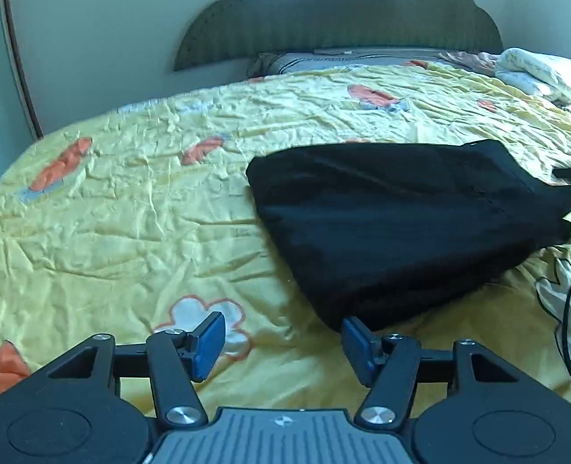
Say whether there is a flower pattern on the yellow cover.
Yes, the yellow cover has a flower pattern.
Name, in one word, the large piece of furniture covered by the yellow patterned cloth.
Bed
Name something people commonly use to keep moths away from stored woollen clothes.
Cedar blocks
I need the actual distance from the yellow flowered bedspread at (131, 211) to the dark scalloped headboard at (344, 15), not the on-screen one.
59.0 inches.
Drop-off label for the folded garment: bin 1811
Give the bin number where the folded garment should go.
Bin 1811
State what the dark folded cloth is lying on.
The yellow flowered bedspread
